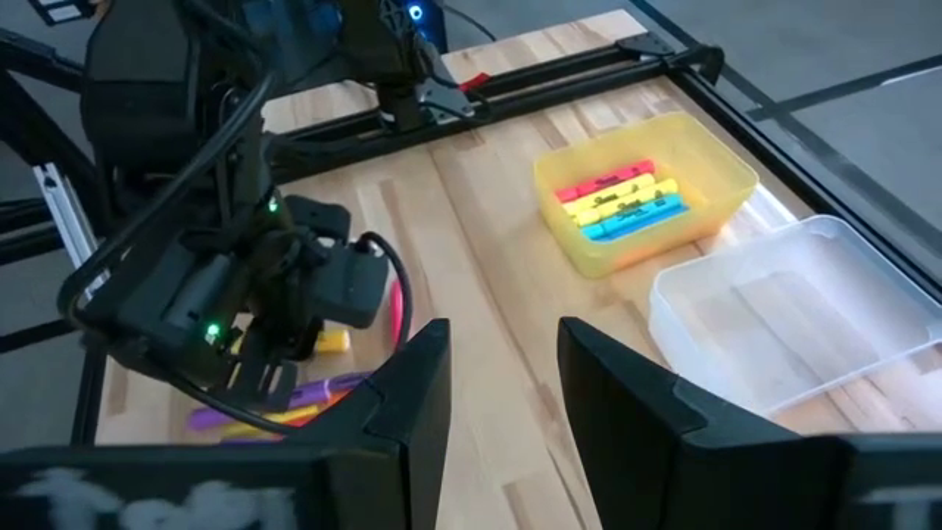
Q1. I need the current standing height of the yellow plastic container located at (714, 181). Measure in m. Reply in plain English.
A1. I'd say 0.059 m.

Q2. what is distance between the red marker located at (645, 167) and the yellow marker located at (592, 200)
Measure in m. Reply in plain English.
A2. Just about 0.084 m.

